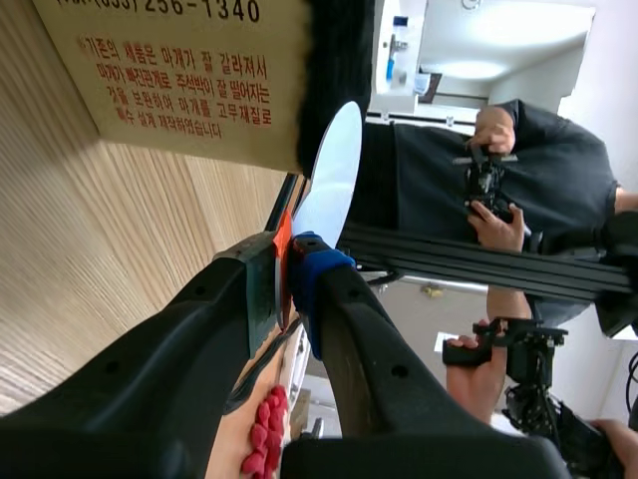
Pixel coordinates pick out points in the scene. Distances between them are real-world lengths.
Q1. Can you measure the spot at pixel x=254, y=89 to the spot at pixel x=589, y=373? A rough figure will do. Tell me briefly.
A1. Roughly 3135 mm in a straight line.

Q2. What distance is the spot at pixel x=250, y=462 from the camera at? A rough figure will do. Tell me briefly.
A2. It's roughly 521 mm from the lens.

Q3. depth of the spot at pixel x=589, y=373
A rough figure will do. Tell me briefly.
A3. Roughly 2538 mm.

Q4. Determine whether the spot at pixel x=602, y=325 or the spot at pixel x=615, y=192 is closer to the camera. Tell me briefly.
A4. The spot at pixel x=602, y=325 is closer to the camera.

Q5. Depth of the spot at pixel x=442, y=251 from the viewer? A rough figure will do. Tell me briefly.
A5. 818 mm, roughly.

